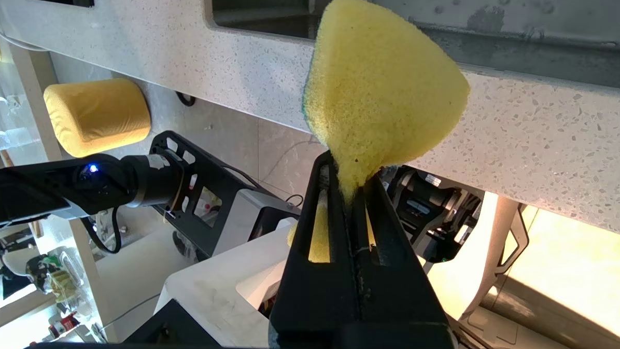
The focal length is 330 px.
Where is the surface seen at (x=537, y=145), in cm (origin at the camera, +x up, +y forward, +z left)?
(2.3, 26.2, -18.0)

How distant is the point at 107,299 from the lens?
1.399m

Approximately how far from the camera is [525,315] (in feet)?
3.838

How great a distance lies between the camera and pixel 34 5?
71.3cm

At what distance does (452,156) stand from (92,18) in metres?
0.650

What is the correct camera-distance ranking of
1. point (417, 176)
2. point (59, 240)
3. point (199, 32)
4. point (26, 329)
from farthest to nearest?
point (26, 329), point (59, 240), point (417, 176), point (199, 32)

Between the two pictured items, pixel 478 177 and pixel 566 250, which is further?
pixel 566 250

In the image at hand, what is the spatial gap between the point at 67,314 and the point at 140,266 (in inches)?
13.42

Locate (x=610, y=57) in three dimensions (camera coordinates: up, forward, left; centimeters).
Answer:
(11.8, 33.4, -30.3)

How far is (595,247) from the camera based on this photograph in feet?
3.293

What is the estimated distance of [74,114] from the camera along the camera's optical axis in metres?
1.754

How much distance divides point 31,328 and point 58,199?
347.8 cm

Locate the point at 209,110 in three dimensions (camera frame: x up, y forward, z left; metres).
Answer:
(0.347, 1.811, 0.550)

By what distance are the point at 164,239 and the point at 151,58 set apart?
1.676m

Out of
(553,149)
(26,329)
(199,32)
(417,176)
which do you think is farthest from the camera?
(26,329)

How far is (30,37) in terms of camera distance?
0.776m

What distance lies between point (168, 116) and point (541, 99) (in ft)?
6.845

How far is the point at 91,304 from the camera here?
1316 mm

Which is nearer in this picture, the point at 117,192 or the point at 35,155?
the point at 117,192

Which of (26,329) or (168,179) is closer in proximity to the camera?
(168,179)

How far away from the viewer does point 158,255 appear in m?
1.805

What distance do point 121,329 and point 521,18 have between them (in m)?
1.675

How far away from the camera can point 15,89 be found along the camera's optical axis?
0.961 metres
